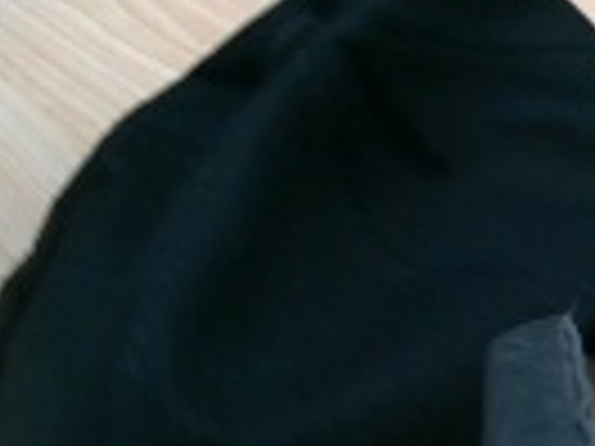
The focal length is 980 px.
The estimated depth of point column 286, row 209 from the camera is 24.0 centimetres.
By my estimate, point column 290, row 353 is 22.1 centimetres from the camera.
Comparing how far point column 83, row 2 and point column 453, row 398 are from the camera, the nearer is point column 453, row 398.
